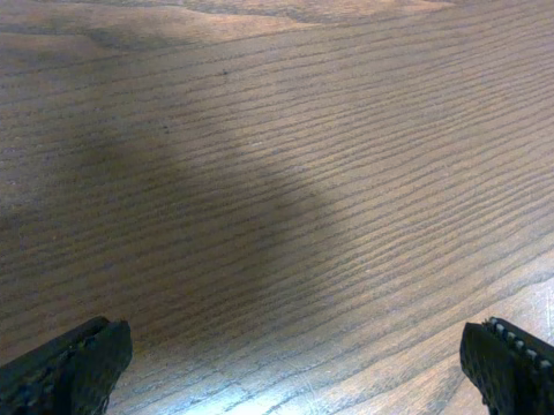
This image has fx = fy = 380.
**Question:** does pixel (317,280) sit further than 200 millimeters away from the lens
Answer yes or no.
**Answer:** no

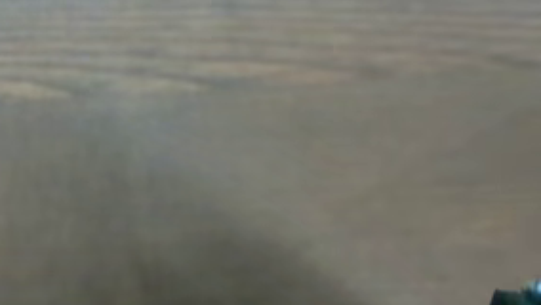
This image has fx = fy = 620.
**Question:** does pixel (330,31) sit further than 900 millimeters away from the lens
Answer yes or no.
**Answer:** no

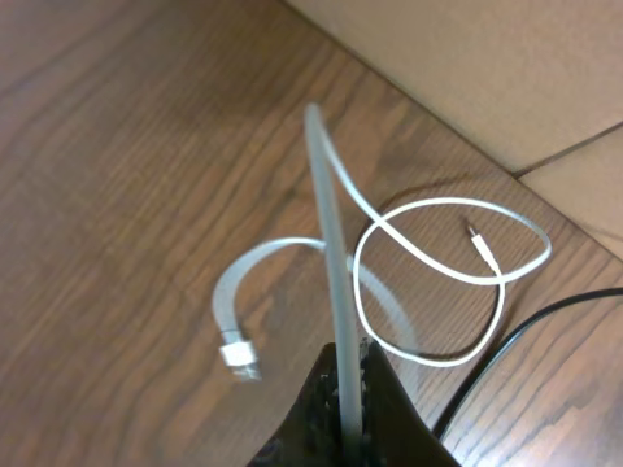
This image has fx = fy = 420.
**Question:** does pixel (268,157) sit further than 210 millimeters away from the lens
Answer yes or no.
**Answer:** yes

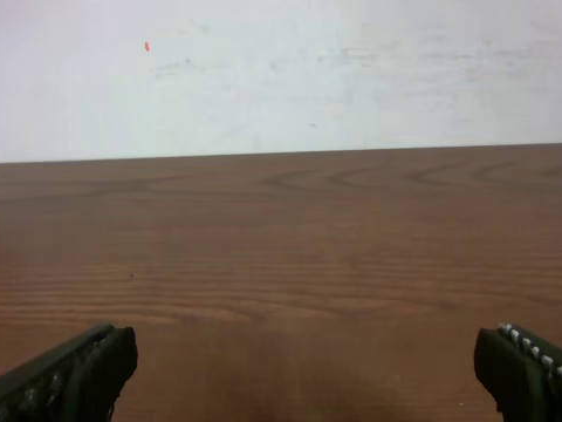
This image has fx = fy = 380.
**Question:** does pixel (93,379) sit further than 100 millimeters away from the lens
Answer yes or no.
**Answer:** no

